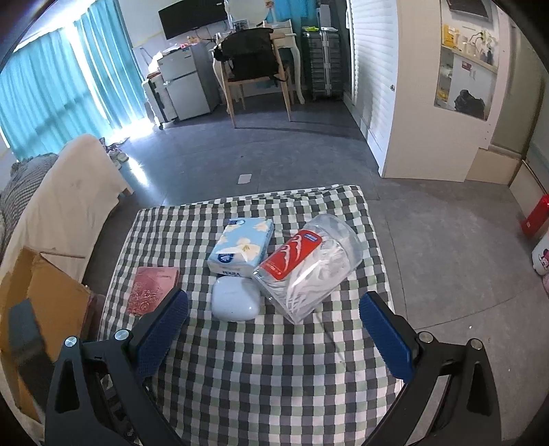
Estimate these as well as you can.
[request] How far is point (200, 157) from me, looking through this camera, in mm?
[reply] 1381 millimetres from the camera.
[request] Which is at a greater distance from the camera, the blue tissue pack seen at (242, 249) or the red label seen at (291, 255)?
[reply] That's the blue tissue pack.
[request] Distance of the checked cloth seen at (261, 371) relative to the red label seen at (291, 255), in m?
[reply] Just about 0.112 metres.
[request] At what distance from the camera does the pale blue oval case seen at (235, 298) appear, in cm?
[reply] I'd estimate 19.1 centimetres.
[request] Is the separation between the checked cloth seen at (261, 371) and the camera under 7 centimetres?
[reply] No.
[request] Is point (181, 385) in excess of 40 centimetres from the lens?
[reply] No.
